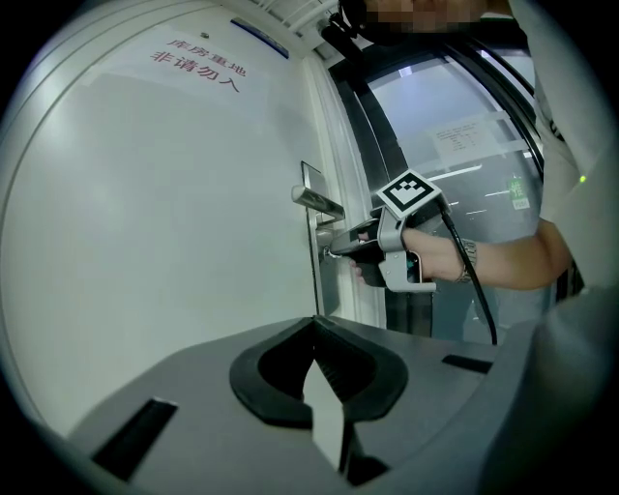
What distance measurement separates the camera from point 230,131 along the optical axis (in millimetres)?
168

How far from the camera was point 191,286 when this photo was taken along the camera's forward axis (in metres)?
0.118

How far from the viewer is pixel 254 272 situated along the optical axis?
0.584 feet

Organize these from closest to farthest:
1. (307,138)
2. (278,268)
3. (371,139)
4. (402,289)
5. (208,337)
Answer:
(208,337) < (402,289) < (278,268) < (307,138) < (371,139)

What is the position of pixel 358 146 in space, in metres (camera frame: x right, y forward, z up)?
(0.255, 0.678, 0.542)

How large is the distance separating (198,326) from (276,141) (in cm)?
30.8

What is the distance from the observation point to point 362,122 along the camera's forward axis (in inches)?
26.31

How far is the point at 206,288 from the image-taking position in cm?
13.0

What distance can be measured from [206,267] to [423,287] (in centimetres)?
23.4

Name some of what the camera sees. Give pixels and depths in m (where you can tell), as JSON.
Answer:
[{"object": "black cable", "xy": [474, 281]}, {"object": "white door", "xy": [175, 223], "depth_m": 0.114}, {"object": "handle", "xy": [318, 200], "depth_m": 0.188}, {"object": "dark-framed glass panel", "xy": [464, 146]}]

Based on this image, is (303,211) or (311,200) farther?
(303,211)

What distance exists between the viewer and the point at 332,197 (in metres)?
0.341

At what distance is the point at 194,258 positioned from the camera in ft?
0.413

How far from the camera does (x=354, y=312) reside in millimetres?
311

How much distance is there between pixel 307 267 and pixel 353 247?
0.087 meters

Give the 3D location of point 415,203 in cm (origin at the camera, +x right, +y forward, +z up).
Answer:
(12.4, 14.9, 5.2)

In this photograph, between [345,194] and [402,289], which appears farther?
[345,194]

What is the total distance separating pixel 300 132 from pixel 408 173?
271 millimetres
